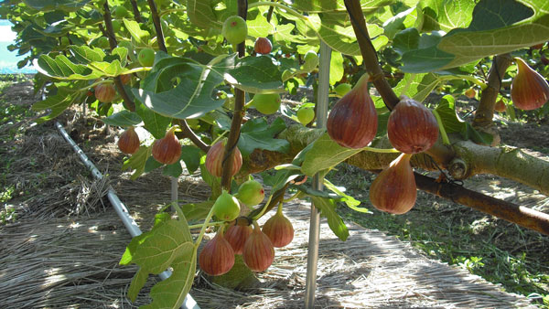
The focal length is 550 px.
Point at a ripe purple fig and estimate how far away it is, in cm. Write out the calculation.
Position in the image: (353, 118)
Edges: (346, 146), (364, 74)
Span in pixels = √((364 − 346)² + (146 − 74)²) = 74 px
Actual span ≈ 7.4 cm
Distance from the camera = focal length × actual span / span in pixels = 550 × 7.4 / 74 = 55.0 cm
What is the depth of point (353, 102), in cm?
54.6
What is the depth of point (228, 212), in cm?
74.1
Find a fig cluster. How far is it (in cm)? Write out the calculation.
Position in the image: (246, 245)
Edges: (199, 262), (293, 228)
Span in pixels = √((293 − 199)² + (262 − 228)²) = 100 px
Actual span ≈ 14.8 cm
Distance from the camera = focal length × actual span / span in pixels = 550 × 14.8 / 100 = 81.4 cm
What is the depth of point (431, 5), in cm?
62.6
